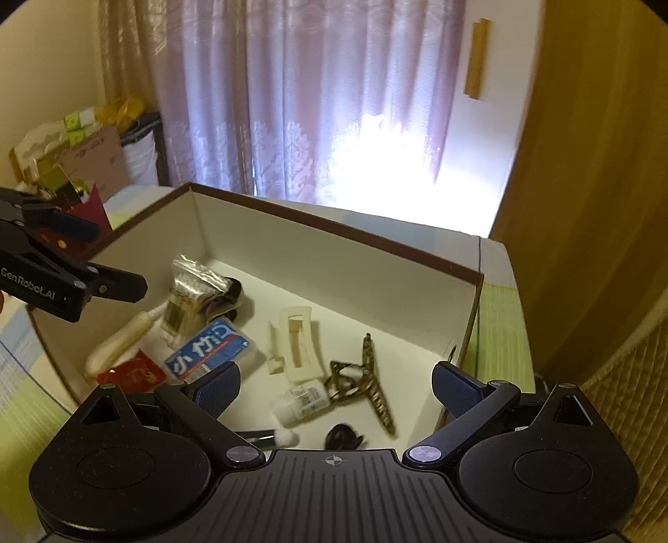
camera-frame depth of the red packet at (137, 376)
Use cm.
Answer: Looks like 25.1cm.
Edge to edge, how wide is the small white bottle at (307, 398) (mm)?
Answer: Best guess: 28mm.
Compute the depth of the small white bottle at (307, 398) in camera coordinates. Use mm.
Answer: Somewhere near 249mm.
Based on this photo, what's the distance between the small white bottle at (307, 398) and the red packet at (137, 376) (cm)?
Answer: 16.8cm or so.
